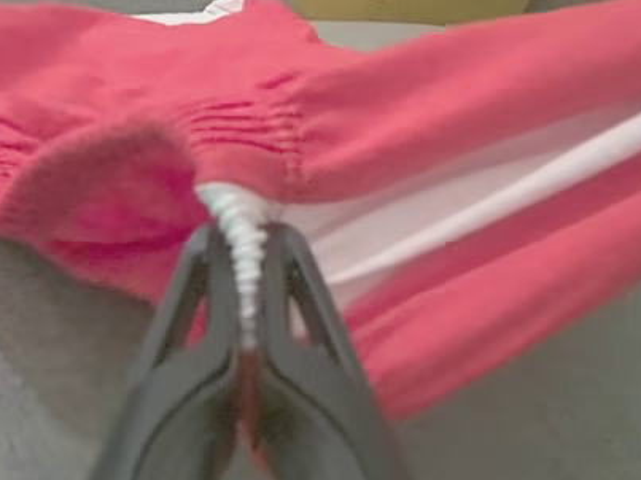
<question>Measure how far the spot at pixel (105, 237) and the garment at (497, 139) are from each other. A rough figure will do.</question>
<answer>~3 inches</answer>
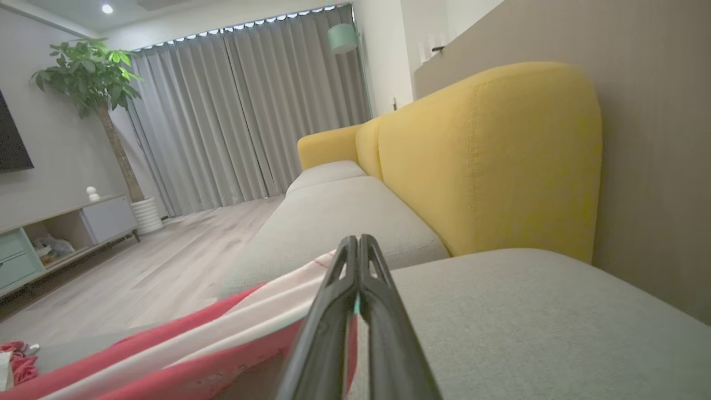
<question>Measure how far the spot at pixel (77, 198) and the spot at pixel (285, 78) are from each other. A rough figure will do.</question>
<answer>~98 inches</answer>
